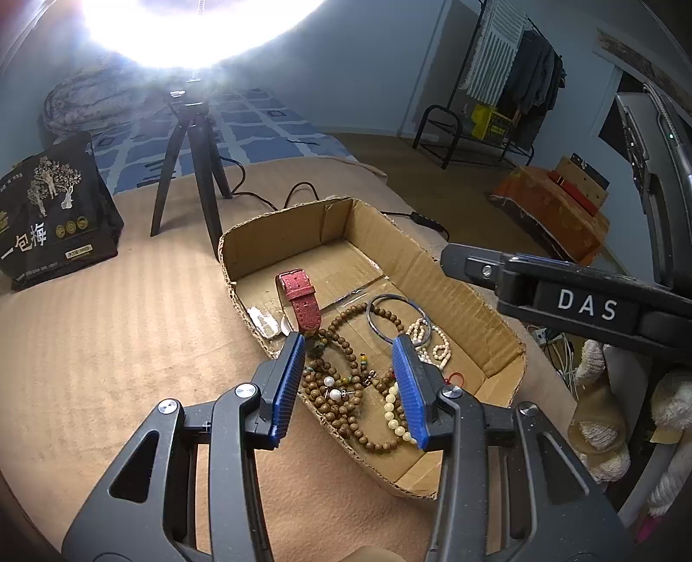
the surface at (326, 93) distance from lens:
139.4 cm
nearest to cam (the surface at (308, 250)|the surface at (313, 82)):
the surface at (308, 250)
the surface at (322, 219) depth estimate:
29.6 cm
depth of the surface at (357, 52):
123.9 cm
